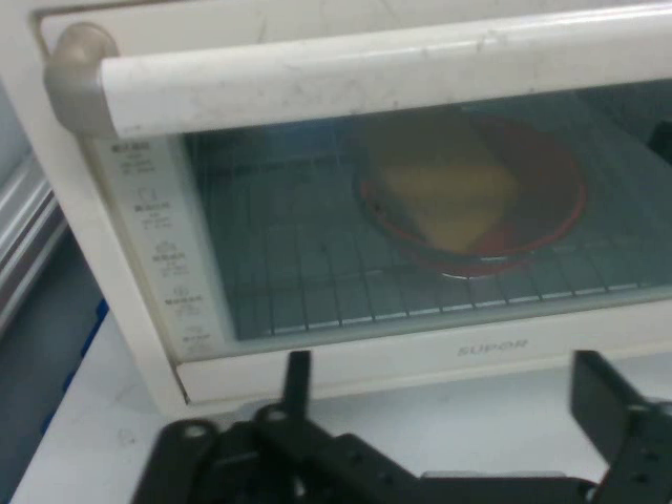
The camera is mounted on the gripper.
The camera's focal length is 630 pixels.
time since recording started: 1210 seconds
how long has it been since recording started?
it's been 1210 seconds since recording started.
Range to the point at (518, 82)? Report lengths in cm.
about 20 cm
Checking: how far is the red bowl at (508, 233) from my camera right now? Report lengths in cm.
about 41 cm
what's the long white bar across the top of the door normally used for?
pulling the door open
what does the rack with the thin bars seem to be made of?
it seems to be made of metal wire.
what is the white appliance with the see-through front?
it's a toaster oven.
